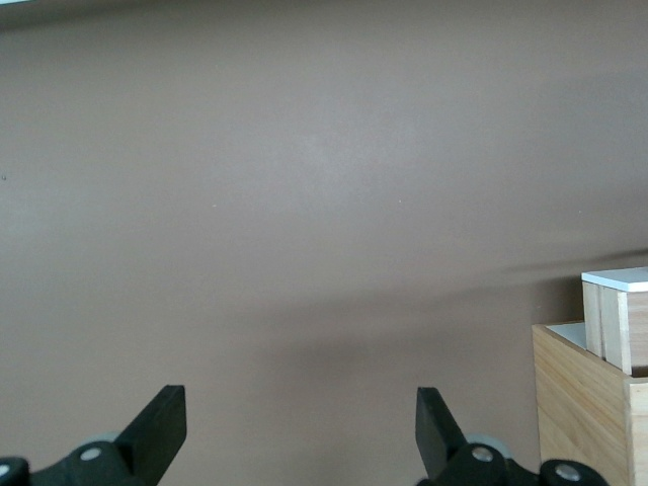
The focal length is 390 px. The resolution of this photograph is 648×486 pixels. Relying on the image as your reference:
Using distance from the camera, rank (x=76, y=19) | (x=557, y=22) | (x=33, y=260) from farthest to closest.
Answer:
1. (x=33, y=260)
2. (x=76, y=19)
3. (x=557, y=22)

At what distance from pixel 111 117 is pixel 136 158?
2.72 inches

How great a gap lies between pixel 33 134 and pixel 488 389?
2.598 ft

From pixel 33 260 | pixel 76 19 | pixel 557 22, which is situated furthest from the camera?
pixel 33 260

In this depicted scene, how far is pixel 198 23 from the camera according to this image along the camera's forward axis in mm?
559

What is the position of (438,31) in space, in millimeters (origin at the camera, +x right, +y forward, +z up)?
(155, 541, 299)

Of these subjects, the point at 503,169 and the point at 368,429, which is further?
the point at 368,429

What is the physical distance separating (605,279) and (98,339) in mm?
704

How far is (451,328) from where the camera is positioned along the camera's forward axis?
58.6 centimetres

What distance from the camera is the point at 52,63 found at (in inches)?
22.73

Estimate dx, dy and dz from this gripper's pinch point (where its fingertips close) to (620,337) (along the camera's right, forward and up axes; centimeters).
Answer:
(31.0, 23.3, -3.0)

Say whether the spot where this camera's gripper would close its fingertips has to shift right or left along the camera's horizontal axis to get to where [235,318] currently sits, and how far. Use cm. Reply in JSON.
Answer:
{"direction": "left", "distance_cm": 13.1}

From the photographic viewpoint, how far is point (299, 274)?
0.59 meters

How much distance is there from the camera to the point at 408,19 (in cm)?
54.2

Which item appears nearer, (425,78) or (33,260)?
(425,78)

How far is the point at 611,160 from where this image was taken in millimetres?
547

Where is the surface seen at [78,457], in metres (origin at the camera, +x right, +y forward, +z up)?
(-0.066, 0.103, -0.055)

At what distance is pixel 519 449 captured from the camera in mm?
599

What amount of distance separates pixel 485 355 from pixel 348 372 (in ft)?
0.68

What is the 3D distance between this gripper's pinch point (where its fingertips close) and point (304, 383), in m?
0.47

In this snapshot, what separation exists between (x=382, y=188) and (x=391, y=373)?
279 millimetres

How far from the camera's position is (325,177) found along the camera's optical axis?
0.57 m

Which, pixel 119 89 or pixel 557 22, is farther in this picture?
pixel 119 89

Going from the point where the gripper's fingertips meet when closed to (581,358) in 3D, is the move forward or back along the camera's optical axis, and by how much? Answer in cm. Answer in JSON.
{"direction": "forward", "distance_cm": 28.8}

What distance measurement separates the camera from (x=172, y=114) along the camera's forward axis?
57.5 centimetres

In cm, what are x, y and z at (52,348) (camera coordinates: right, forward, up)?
(-44.5, 62.9, -16.4)

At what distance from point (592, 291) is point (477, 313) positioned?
0.17 meters
